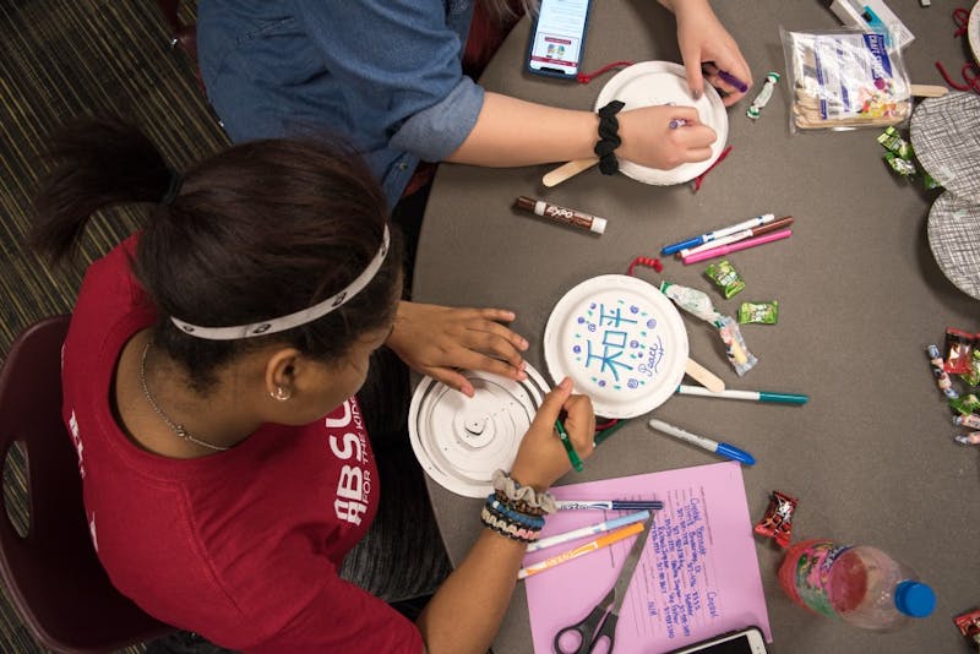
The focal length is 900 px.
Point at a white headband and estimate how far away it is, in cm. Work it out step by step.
Position in the image: (295, 316)
Edge pixels: (188, 333), (386, 255)
Span in the image = √((386 - 188)² + (333 - 255)²) = 213 px
Actual span ≈ 19.5 cm
Depth = focal length · actual span / span in the image = 900 · 19.5 / 213 = 82.4 cm
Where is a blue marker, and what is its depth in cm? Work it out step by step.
Position in the image: (718, 234)
Edge pixels: (660, 252), (774, 216)
Span in the image = √((774 - 660)² + (252 - 216)²) = 120 px
Actual span ≈ 14.4 cm
Depth = focal length · actual span / span in the image = 900 · 14.4 / 120 = 108.0 cm
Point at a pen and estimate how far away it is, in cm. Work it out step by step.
Position in the image: (744, 394)
Edge pixels: (678, 390), (809, 399)
Span in the image = √((809 - 678)² + (399 - 390)²) = 131 px
Actual span ≈ 15.3 cm
Depth = focal length · actual span / span in the image = 900 · 15.3 / 131 = 105.1 cm
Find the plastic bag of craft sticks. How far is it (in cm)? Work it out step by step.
Position in the image: (845, 80)
Edge pixels: (787, 64), (910, 98)
Span in the image = √((910 - 787)² + (98 - 64)²) = 128 px
Actual span ≈ 16.1 cm
Depth = focal length · actual span / span in the image = 900 · 16.1 / 128 = 113.2 cm
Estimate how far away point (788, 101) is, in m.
1.124
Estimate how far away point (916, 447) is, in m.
1.046
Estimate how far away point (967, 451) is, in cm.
104.7
